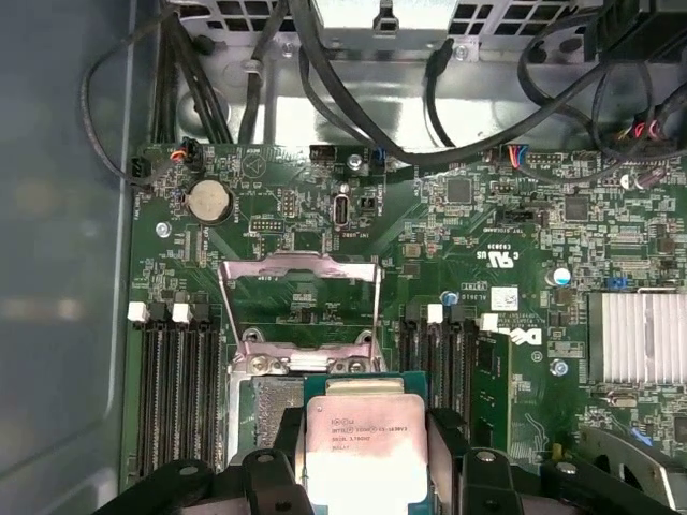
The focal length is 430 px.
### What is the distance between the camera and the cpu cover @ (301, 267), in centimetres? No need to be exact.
~20 cm

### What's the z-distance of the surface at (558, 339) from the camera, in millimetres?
~205 mm

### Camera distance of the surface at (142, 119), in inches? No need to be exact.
~9 in

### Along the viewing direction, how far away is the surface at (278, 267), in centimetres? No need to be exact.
~20 cm

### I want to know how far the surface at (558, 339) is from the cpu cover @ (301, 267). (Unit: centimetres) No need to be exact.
~13 cm

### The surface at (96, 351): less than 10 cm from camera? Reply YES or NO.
NO

